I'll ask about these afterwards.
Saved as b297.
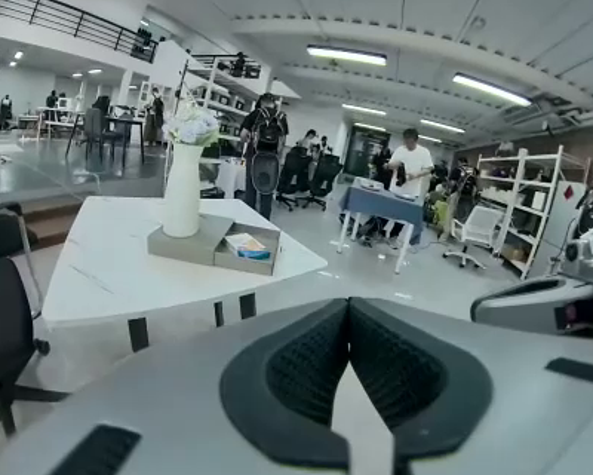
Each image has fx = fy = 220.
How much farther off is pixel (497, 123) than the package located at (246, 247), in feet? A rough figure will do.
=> About 9 feet
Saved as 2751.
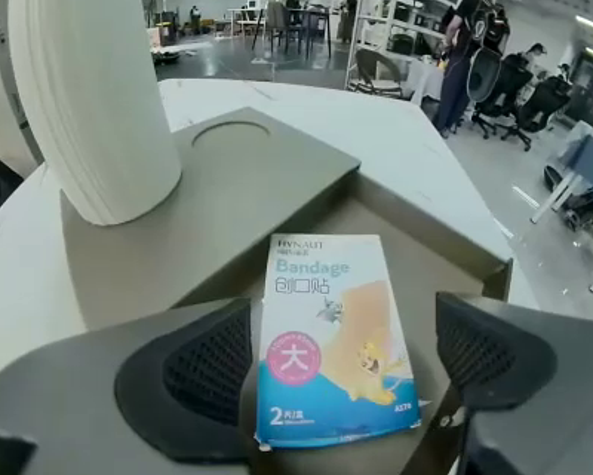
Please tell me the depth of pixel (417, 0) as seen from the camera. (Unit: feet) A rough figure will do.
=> About 5 feet
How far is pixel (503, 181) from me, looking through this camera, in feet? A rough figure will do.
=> About 5 feet
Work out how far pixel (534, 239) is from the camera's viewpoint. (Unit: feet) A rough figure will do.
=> About 3 feet
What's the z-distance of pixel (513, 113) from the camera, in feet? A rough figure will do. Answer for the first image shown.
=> About 8 feet
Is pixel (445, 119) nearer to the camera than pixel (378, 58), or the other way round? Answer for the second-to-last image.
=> Pixel (378, 58)
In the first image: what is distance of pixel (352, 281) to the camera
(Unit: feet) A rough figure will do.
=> About 7 feet
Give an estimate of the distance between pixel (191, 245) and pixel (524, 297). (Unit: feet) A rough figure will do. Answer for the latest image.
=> About 1 foot
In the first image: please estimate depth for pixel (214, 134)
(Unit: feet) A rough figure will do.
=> About 2 feet
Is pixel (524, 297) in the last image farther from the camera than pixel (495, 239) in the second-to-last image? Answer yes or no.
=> No
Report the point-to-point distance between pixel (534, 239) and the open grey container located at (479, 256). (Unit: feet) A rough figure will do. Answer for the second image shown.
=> About 6 feet
